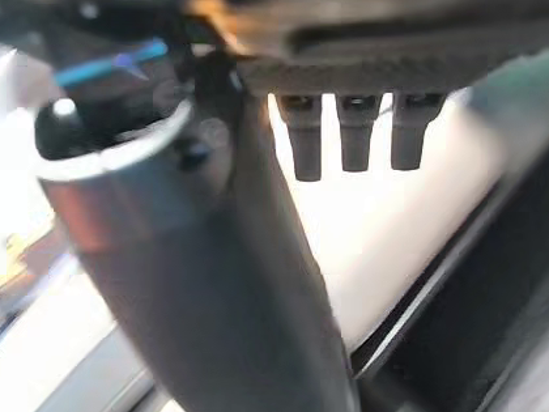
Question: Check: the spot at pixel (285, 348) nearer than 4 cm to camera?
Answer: No.

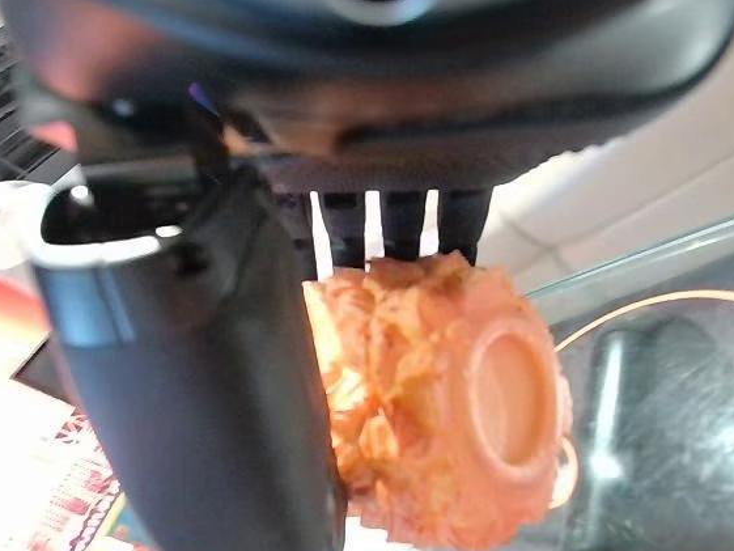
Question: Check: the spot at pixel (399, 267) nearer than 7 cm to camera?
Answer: No.

